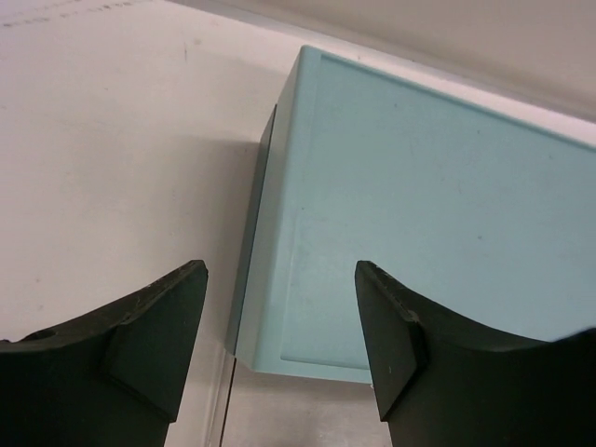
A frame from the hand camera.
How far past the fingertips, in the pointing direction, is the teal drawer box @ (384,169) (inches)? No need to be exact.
5 inches
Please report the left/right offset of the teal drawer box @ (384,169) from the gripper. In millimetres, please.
right 68 millimetres
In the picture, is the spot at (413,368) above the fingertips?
no
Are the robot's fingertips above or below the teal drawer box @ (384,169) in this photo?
below
